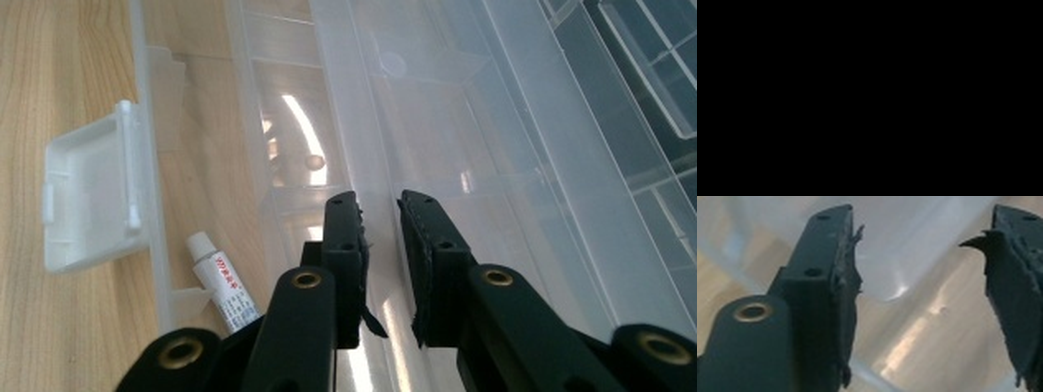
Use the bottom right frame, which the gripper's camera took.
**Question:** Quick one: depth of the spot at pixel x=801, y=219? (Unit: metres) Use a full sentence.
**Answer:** The z-distance from the camera to the spot at pixel x=801, y=219 is 0.357 m.

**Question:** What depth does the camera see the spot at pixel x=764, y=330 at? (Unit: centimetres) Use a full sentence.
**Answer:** From the viewpoint of this photo, the spot at pixel x=764, y=330 is 7.3 cm away.

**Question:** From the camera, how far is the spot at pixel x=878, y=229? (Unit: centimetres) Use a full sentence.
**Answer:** The spot at pixel x=878, y=229 sits 33.4 cm from the camera.

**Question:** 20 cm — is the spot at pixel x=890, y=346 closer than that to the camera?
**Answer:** no

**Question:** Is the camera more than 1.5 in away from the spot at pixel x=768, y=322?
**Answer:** yes

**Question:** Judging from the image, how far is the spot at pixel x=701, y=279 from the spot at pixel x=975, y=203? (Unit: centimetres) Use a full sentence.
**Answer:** The actual distance between the spot at pixel x=701, y=279 and the spot at pixel x=975, y=203 is close to 21.9 cm.

